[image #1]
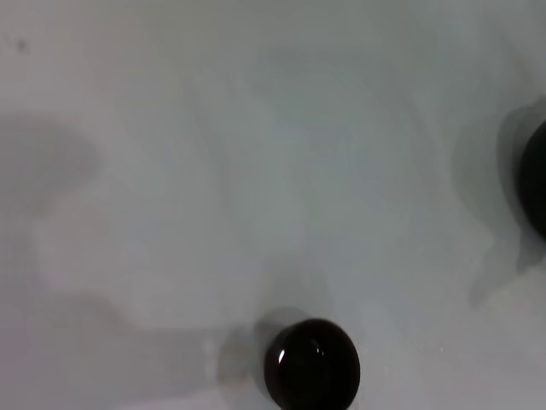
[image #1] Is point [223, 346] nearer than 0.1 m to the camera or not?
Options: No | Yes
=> No
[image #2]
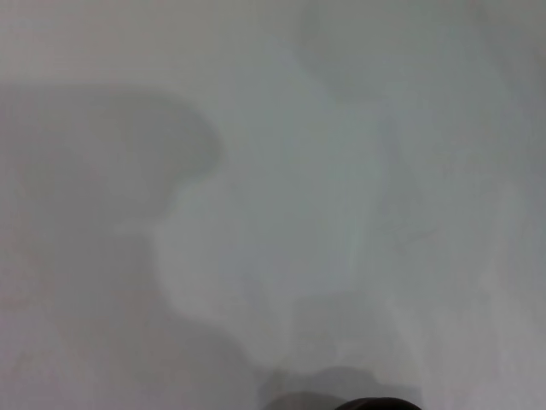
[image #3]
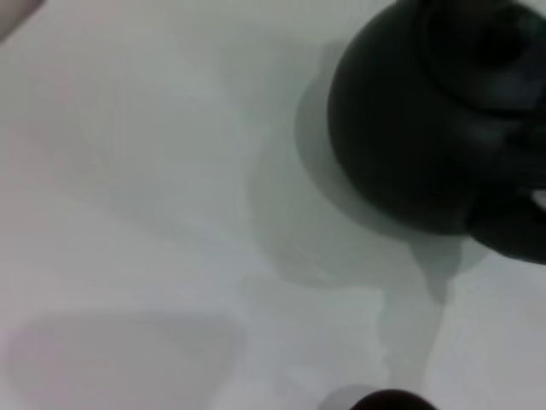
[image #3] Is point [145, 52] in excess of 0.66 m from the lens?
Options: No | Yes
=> No
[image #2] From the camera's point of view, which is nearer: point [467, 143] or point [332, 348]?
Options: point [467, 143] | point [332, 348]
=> point [332, 348]
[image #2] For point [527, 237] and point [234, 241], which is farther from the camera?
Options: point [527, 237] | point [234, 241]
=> point [527, 237]
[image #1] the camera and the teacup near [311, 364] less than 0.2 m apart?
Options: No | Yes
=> No
